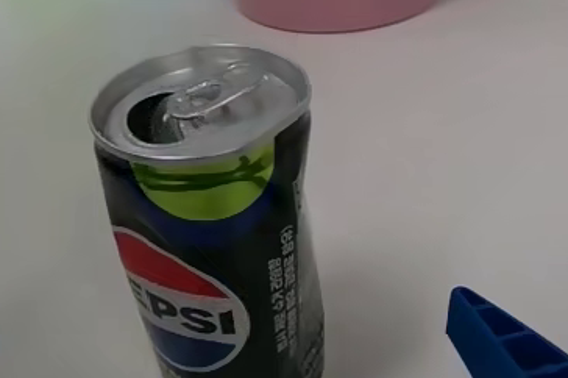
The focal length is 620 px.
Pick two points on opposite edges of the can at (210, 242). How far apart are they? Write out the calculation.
Physical size ≈ 4.7 cm
Edges: (117, 248), (310, 236)
Apparent size = √((310 - 117)² + (248 - 236)²) = 193 px
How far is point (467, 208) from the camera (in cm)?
24.9
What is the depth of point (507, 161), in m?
0.270
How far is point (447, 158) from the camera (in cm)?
27.8
